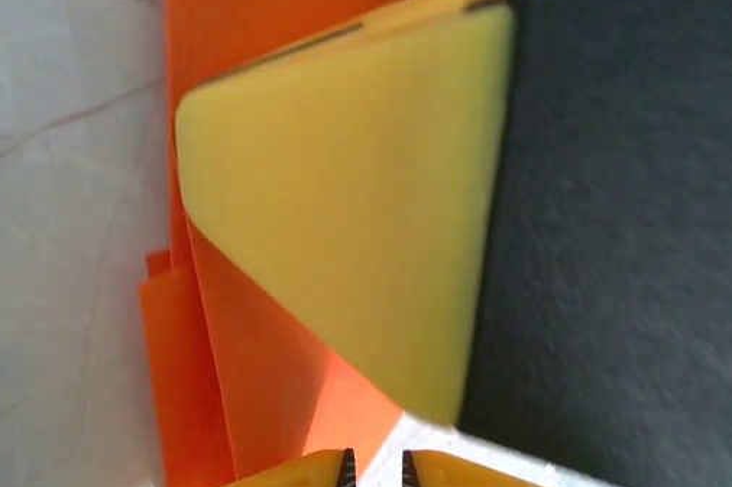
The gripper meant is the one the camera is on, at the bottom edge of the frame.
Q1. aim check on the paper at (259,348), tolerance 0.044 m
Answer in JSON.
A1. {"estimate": true}

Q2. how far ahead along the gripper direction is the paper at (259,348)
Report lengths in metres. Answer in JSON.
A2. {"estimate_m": 0.008}

